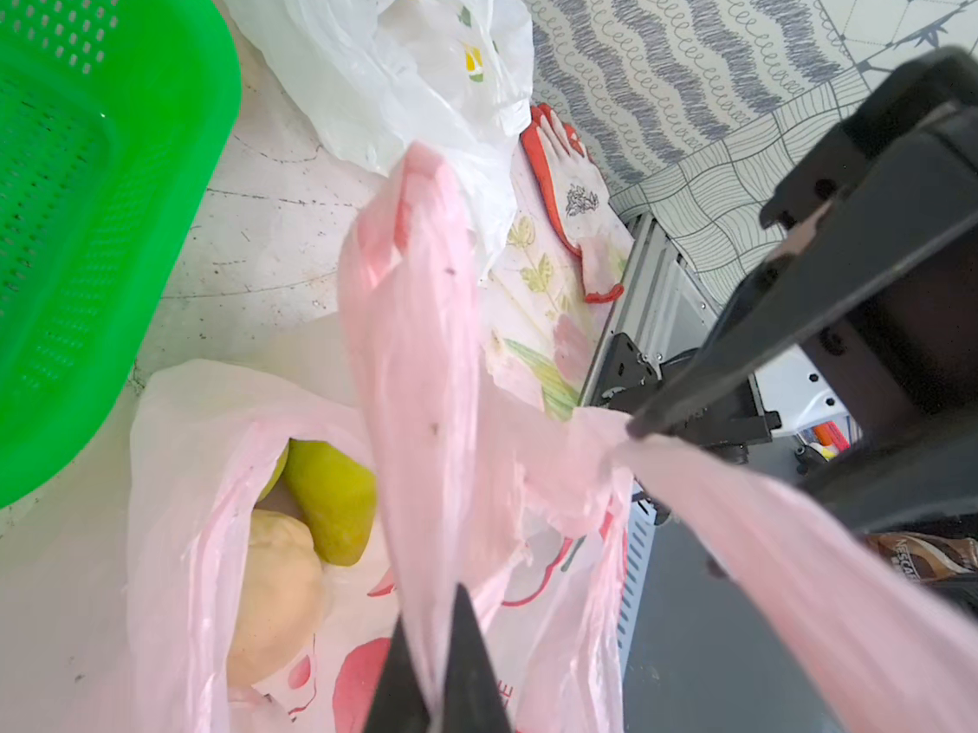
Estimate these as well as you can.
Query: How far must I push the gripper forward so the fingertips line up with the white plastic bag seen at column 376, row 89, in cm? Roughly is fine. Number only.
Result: 32
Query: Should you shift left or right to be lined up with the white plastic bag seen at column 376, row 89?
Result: left
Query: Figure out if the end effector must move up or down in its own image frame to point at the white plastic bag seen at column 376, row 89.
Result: up
